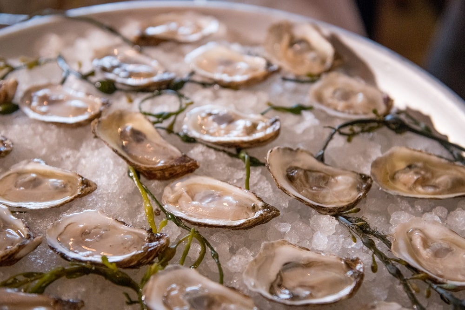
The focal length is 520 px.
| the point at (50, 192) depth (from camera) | 384 millimeters |
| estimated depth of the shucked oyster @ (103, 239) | 352 millimeters |
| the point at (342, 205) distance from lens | 370 millimeters |
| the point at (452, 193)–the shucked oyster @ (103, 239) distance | 261 millimeters |
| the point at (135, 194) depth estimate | 398 millimeters |
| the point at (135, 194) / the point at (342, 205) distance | 157 millimeters |
